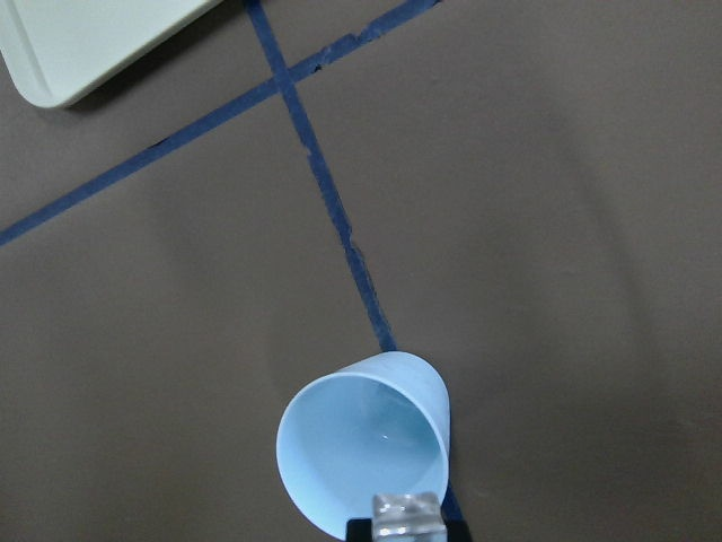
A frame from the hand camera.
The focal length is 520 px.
> Tell me the distance between the camera and the spot at pixel (52, 282). In centimetres, please. A rough figure will do.
37 centimeters
> What's the distance between the spot at pixel (52, 282) and the spot at pixel (565, 259) in centimetres? A rough figure will do.
34 centimeters
> What's the z-distance of the spot at pixel (269, 123) from the camera in centimetres? A rough figure will do.
31 centimeters
> the depth at the spot at pixel (490, 198) in centimetres? A rough figure will do.
28 centimeters
> please estimate depth for the spot at pixel (184, 258)
In centimetres, please. A rough figure will do.
34 centimeters
